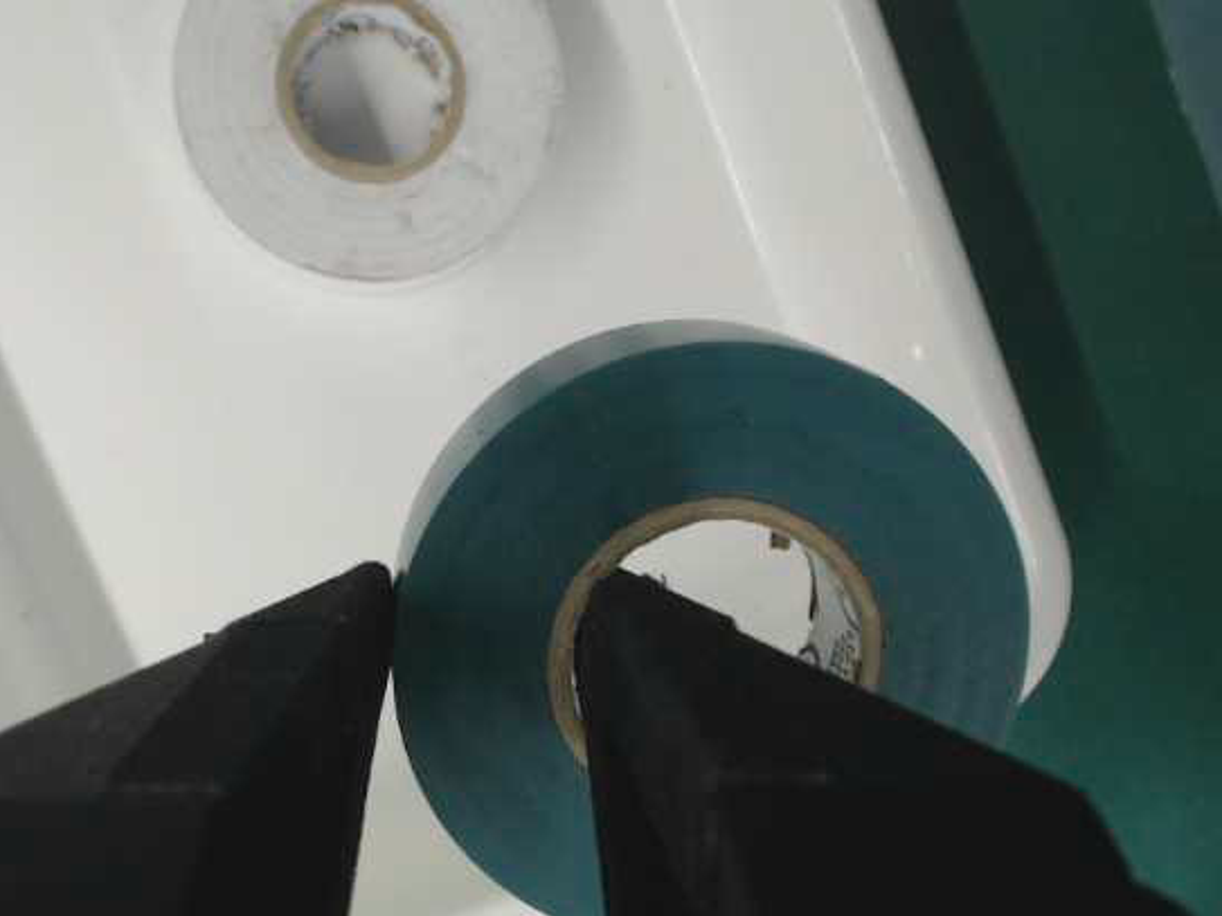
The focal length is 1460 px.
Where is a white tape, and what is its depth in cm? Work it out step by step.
Position in the image: (370, 136)
Endpoints: (185, 140), (550, 140)
Size in the image = 550 − 185 = 365 px
Physical size ≈ 7.1 cm
Distance from the camera = focal length × physical size ÷ size in the image = 1460 × 7.1 ÷ 365 = 28.4 cm
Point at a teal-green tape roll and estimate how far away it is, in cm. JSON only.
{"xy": [644, 421], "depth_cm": 14.3}
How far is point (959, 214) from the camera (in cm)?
31.8
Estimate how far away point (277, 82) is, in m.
0.280
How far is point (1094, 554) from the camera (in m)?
0.329
